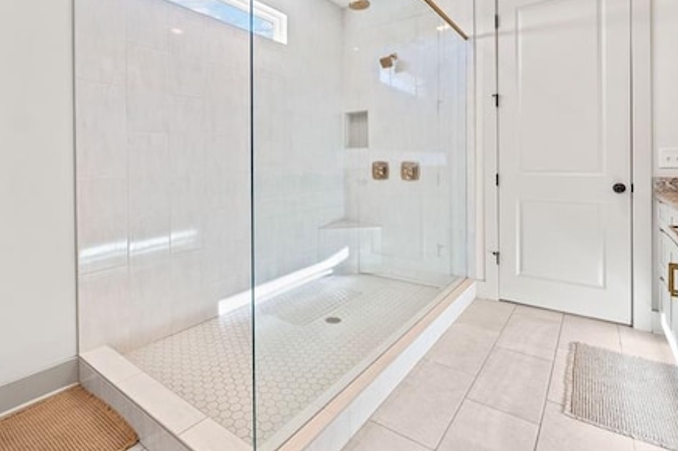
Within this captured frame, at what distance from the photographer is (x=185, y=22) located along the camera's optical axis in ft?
6.96

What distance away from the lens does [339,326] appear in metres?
2.07

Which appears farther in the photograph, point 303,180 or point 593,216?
point 593,216

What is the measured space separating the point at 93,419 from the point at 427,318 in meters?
1.74

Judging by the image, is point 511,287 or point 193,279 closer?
point 193,279

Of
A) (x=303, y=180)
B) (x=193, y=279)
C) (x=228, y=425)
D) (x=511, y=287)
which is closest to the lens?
(x=228, y=425)

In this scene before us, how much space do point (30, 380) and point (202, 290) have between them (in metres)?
0.92

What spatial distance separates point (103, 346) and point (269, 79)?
5.14 feet

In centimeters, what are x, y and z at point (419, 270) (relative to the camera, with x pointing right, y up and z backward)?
(58, -30, -282)

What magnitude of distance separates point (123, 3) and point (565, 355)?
120 inches

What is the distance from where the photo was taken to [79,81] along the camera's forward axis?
1730mm

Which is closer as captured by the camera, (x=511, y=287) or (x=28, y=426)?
(x=28, y=426)

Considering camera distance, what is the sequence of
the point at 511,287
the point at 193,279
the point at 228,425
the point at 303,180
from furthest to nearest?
the point at 511,287 → the point at 193,279 → the point at 303,180 → the point at 228,425

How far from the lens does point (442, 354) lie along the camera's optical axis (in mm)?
2241

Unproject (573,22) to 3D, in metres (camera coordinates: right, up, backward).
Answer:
(1.59, 1.39, -2.52)

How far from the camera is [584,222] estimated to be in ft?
8.79

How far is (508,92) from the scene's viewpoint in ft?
9.18

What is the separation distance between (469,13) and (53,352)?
11.3 ft

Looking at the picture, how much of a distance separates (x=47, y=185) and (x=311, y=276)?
1350 mm

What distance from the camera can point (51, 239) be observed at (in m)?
1.72

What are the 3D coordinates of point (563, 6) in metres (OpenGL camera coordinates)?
(1.54, 1.52, -2.54)

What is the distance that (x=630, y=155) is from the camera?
2.47m

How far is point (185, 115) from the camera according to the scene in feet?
7.22
